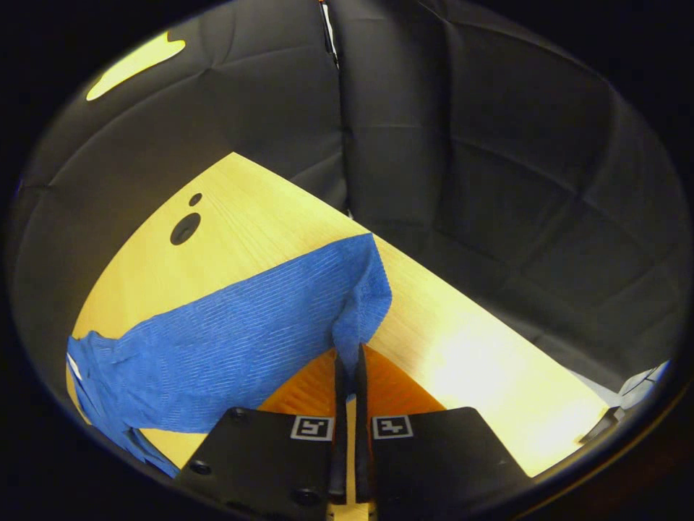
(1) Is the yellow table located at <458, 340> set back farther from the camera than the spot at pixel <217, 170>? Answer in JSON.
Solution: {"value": false}
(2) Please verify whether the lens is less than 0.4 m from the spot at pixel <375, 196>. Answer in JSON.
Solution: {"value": false}
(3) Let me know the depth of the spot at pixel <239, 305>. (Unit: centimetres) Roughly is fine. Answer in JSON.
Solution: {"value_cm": 18}
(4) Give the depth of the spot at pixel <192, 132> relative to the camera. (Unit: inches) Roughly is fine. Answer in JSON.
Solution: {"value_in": 11}
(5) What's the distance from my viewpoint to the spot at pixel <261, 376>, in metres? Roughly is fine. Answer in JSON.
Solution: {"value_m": 0.14}
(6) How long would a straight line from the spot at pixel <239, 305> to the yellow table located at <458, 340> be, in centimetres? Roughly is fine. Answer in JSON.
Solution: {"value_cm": 17}
